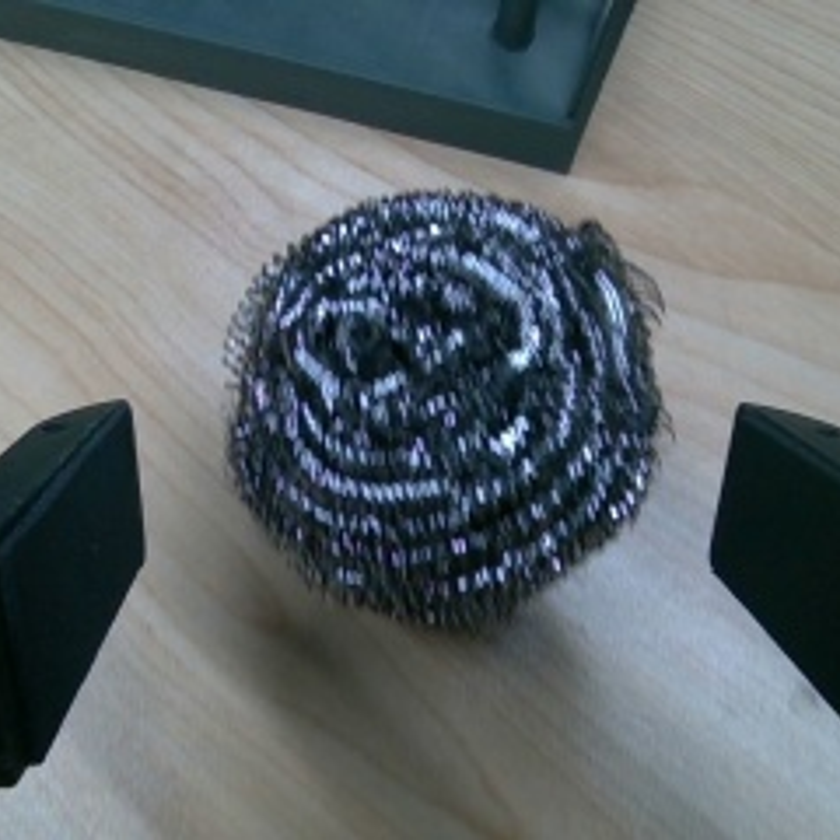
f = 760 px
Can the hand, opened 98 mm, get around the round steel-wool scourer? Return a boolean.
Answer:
true
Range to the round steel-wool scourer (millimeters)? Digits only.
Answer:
95
